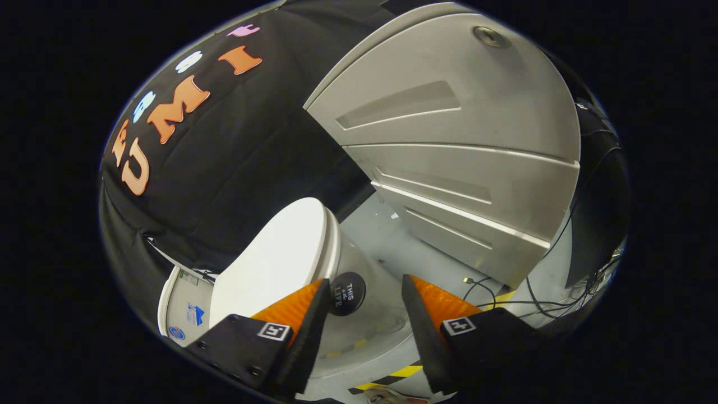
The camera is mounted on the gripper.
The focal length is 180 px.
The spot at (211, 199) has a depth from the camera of 66.9 centimeters.
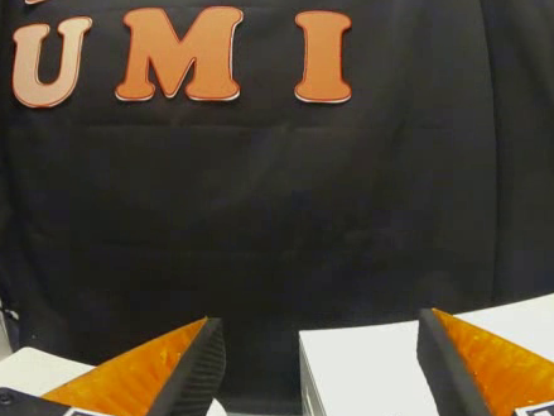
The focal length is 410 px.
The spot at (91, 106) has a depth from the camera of 114.8 centimeters.
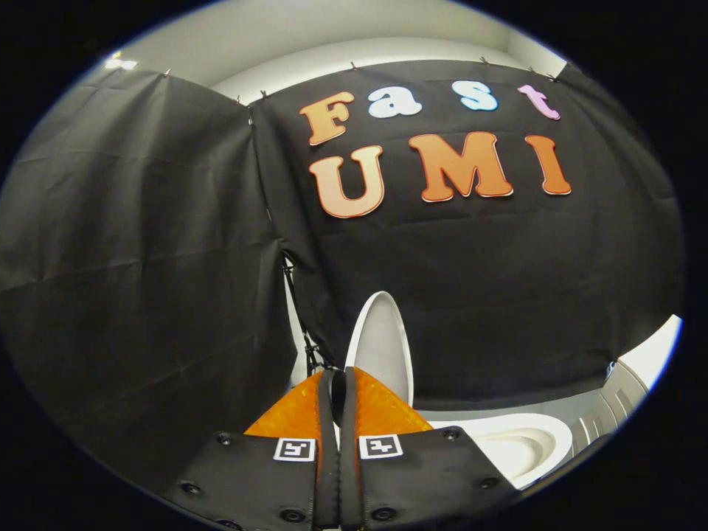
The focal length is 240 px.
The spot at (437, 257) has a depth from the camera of 87.0 centimeters.
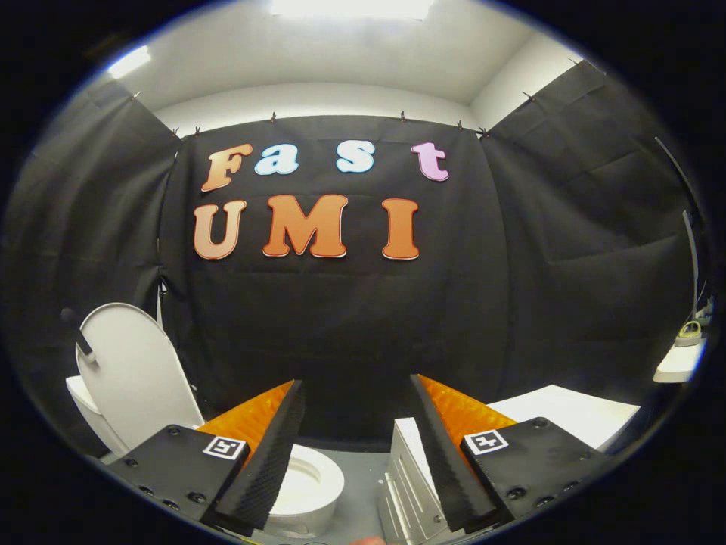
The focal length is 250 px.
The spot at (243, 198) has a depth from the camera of 105.3 centimeters.
